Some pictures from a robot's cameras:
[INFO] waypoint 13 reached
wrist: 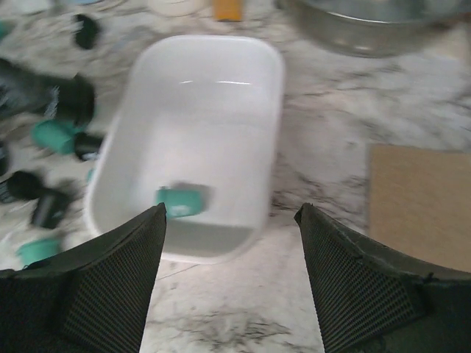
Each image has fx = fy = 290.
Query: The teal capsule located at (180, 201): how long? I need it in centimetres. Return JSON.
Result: {"answer_cm": 4.6}
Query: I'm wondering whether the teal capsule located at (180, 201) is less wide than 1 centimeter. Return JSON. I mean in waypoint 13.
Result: {"answer": false}
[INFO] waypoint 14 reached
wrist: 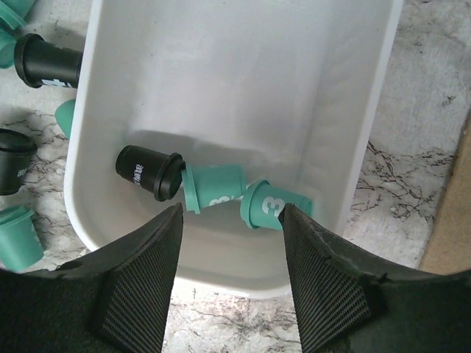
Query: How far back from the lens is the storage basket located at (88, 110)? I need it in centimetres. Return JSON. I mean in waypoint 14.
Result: {"answer_cm": 16.4}
